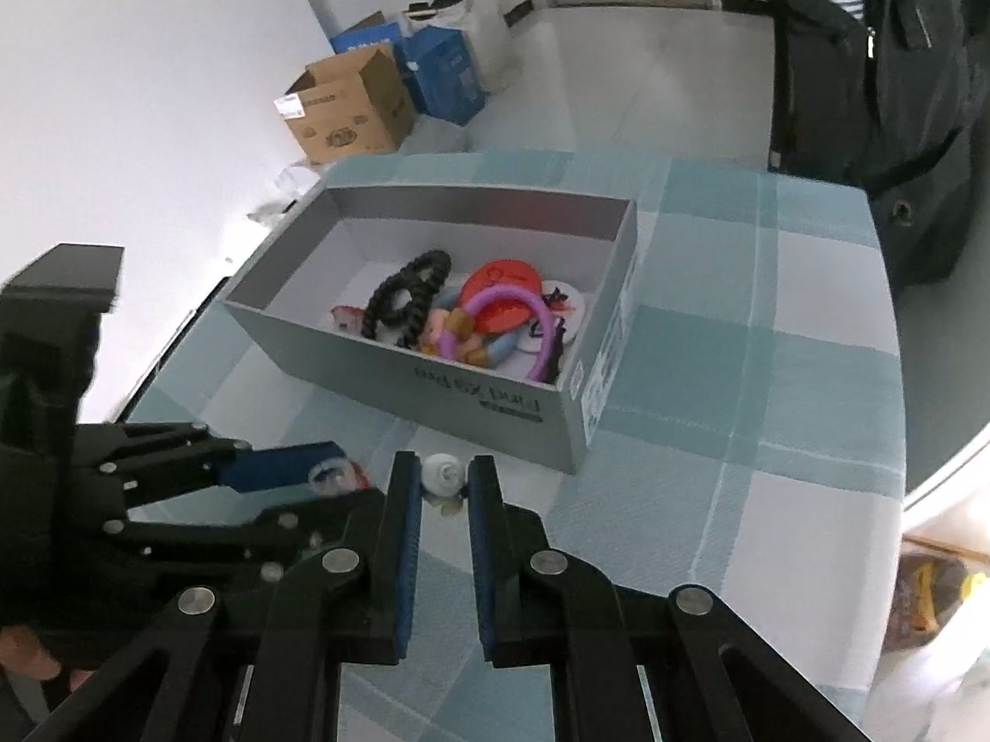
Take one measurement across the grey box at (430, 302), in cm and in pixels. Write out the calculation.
True span ≈ 11.2 cm
Endpoints: (395, 414), (467, 186)
Apparent span = √((467 − 395)² + (414 − 186)²) = 239 px
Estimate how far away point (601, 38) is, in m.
1.489
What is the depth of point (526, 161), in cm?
32.7
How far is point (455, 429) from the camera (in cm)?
19.7
